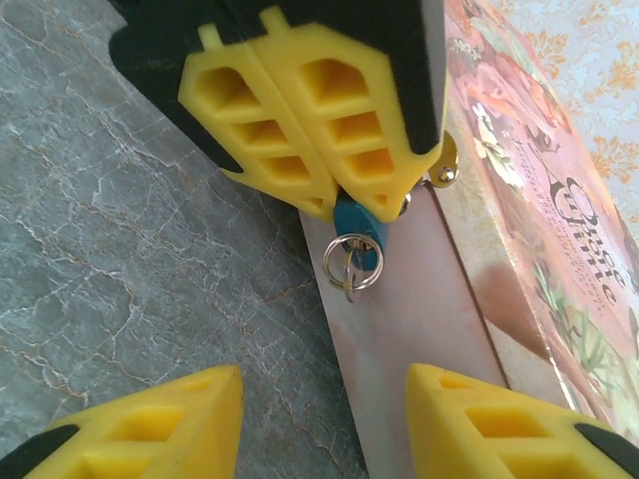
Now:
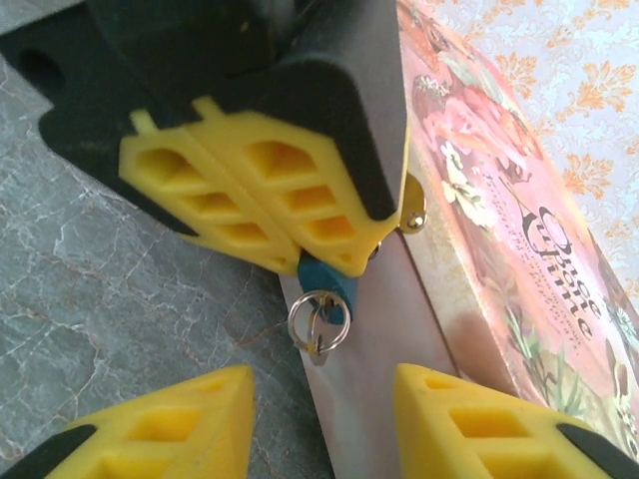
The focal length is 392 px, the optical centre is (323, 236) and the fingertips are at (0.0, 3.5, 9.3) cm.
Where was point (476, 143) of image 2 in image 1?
[507, 108]
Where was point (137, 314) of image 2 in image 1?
[169, 266]
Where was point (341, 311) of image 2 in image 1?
[374, 253]
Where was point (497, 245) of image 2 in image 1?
[525, 205]
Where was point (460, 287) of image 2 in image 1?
[490, 239]
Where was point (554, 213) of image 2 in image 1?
[581, 185]
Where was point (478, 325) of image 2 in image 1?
[506, 274]
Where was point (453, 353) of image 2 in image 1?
[480, 303]
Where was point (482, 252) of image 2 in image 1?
[512, 209]
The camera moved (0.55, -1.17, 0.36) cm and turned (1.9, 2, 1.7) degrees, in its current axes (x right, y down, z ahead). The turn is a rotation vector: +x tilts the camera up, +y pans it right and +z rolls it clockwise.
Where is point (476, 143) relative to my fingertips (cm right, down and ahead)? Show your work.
Match in image 1: (507, 108)
Lens distortion: small
With the camera's turn undone = (507, 108) rotated by (-1.9, -2, -1.7) degrees = (485, 119)
Shift in y = 119 − 143 = -24 px
Pixels from centre = 119 − 236 = -117 px
Depth = (focal length × move down − pixels from centre × move ahead) / shift = (392 × (-1.17) − (-117) × 0.36) / (-24) = (-458.64 − (-42.12)) / (-24) = -416.52 / (-24) = 17.4 cm
Right of the camera = (x − centre x) × depth / focal length = (476 − 323) × 17.4 / 392 = 6.8 cm
Down from the camera = (y − centre y) × depth / focal length = (143 − 236) × 17.4 / 392 = -4.1 cm
From the fingertips = (right, down, depth) − fingertips = (6.8, -4.1, 17.4) − (0.0, 3.5, 9.3) = (6.8, -7.6, 8.1) cm
Between the fingers? no
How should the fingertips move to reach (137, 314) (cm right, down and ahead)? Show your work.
Match in image 1: (169, 266)
Lens distortion: small
With the camera's turn undone = (169, 266) rotated by (-1.9, -2, -1.7) degrees = (154, 284)
Shift in y = 284 − 314 = -30 px
Pixels from centre = 284 − 236 = 48 px
Depth = (focal length × move down − pixels from centre × move ahead) / shift = (392 × (-1.17) − 48 × 0.36) / (-30) = (-458.64 − 17.28) / (-30) = -475.92 / (-30) = 15.9 cm
Right of the camera = (x − centre x) × depth / focal length = (137 − 323) × 15.9 / 392 = -7.5 cm
Down from the camera = (y − centre y) × depth / focal length = (314 − 236) × 15.9 / 392 = 3.2 cm
From the fingertips = (right, down, depth) − fingertips = (-7.5, 3.2, 15.9) − (0.0, 3.5, 9.3) = (-7.5, -0.3, 6.6) cm
Between the fingers? no
